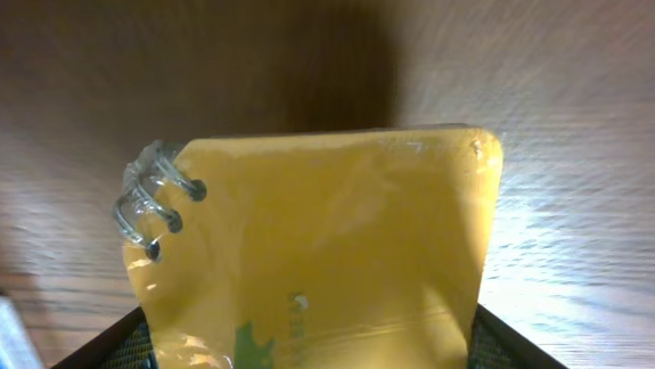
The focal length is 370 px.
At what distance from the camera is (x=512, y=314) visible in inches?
5.36

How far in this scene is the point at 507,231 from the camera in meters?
0.12

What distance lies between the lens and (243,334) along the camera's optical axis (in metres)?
0.07

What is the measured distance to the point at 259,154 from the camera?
6.6 cm

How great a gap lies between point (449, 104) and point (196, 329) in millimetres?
85

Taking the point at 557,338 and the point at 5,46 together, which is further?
the point at 557,338

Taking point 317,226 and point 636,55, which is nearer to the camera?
point 317,226

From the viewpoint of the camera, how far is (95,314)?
14.3cm

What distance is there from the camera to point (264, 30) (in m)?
0.10

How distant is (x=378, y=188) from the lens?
69 millimetres

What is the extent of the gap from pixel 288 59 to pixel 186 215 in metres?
0.05

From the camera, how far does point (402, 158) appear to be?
0.222 ft

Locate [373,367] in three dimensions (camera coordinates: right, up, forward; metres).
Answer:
(0.009, -0.038, 0.077)

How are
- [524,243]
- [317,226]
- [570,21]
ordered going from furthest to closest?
[524,243], [570,21], [317,226]

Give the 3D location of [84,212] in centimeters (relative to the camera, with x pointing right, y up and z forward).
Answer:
(-8.3, -1.0, 12.3)

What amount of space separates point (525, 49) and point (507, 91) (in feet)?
0.04

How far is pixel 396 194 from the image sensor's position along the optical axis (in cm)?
6.9

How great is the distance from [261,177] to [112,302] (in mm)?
112

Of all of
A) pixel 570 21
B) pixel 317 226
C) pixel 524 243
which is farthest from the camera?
pixel 524 243

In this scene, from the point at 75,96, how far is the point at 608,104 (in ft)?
0.50

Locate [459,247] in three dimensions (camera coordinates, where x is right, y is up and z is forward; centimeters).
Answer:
(2.6, -1.2, 7.3)

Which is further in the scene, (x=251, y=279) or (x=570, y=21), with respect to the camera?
(x=570, y=21)

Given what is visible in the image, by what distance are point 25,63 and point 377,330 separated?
0.12 metres
